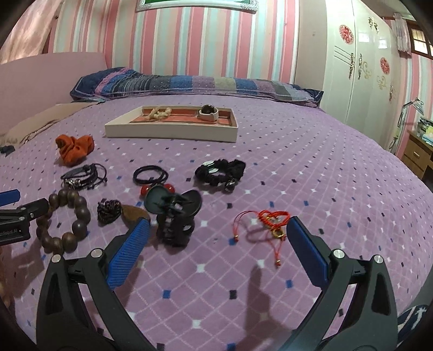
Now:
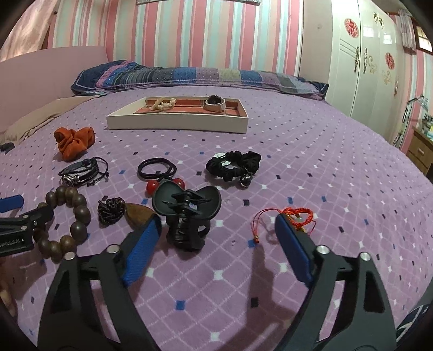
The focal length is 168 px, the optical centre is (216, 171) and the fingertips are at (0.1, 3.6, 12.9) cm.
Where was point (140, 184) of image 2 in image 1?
[135, 188]
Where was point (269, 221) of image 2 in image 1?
[250, 223]
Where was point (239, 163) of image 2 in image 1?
[226, 170]
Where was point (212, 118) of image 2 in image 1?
[204, 128]
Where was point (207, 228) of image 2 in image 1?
[192, 227]
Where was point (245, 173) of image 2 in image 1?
[229, 179]
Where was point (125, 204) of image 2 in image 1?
[121, 206]
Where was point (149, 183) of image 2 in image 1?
[143, 187]
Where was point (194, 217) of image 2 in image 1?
[177, 215]
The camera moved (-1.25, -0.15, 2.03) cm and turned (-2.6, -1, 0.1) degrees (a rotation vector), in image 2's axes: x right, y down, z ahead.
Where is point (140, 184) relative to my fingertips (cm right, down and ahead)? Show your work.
In image 1: (135, 188)
Lens distortion: small
With the camera's turn undone = (135, 188) rotated by (2.6, 1, -0.1) degrees = (139, 180)
Disparity in y = 180 - 184 = -4 px, too small to triangulate
Depth: about 18.8 cm
Right of the camera: about -9.2 cm
Down from the camera: about 1.5 cm
Offset = (right, down, depth) - fingertips = (-9.2, 1.5, 18.8) - (0.1, 3.6, 12.9) = (-9.3, -2.1, 5.9) cm
Between the fingers? no
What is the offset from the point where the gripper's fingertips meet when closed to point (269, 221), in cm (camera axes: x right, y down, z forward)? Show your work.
In image 1: (250, 223)
Lens distortion: too large to triangulate
Depth: about 15.1 cm
Right of the camera: about 5.1 cm
Down from the camera: about 4.8 cm
Offset = (right, down, depth) - fingertips = (5.1, 4.8, 15.1) - (0.1, 3.6, 12.9) = (5.0, 1.2, 2.2) cm
Between the fingers? no
